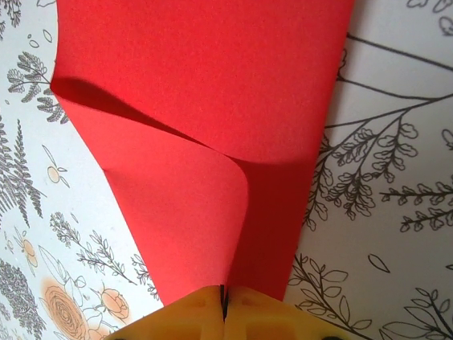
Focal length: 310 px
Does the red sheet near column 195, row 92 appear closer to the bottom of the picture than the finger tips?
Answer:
No.
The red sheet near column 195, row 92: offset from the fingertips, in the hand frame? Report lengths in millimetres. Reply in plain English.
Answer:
Approximately 8 millimetres left, 58 millimetres up and 18 millimetres forward.
